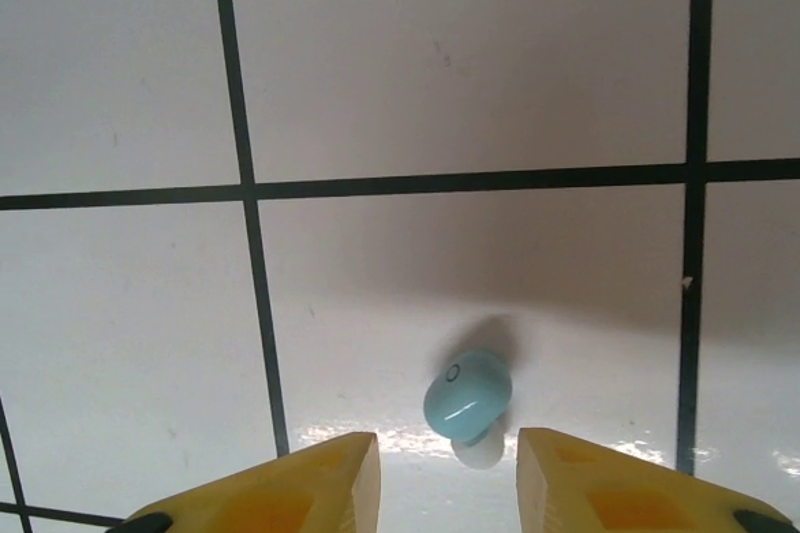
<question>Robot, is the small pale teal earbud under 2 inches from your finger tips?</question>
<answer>yes</answer>
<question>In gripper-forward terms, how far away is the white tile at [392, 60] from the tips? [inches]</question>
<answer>about 2.1 inches</answer>
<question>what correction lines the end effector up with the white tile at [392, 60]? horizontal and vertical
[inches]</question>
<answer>left 0.5 inches and up 2.3 inches</answer>
